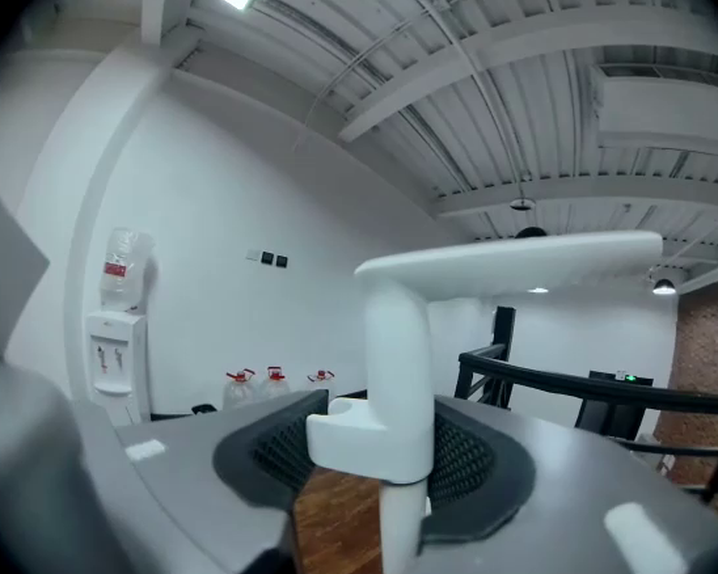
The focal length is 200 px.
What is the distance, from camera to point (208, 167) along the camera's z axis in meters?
1.141

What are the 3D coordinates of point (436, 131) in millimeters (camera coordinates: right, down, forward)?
(800, -1673, 1723)

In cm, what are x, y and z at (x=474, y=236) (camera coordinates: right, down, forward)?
(261.4, -117.4, 401.3)

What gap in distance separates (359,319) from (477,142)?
236.0 centimetres

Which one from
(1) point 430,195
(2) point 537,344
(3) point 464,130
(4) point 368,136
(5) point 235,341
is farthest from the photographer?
(2) point 537,344

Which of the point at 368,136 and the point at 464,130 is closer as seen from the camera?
the point at 464,130

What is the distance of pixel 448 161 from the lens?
2077 mm

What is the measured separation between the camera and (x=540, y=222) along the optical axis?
2635 millimetres

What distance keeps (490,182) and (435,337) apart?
8.492ft

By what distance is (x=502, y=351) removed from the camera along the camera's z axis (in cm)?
139.2

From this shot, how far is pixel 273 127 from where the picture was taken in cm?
138.0

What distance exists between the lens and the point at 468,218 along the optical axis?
3.325 meters

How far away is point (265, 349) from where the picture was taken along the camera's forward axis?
5.002 feet

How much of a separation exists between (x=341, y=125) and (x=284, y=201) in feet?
3.475

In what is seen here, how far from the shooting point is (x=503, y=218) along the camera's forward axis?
295.9 cm

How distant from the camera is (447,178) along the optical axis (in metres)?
2.440

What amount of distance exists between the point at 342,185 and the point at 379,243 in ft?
2.464

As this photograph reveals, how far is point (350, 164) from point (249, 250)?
134.6 cm

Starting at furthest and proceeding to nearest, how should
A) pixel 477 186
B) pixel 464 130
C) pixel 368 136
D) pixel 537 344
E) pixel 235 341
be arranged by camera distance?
pixel 537 344 → pixel 477 186 → pixel 368 136 → pixel 464 130 → pixel 235 341

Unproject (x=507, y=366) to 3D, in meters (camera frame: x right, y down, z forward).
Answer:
(0.640, 0.341, 0.686)

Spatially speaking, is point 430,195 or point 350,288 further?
point 430,195

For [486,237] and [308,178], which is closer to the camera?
[308,178]

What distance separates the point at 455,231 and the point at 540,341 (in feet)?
12.292
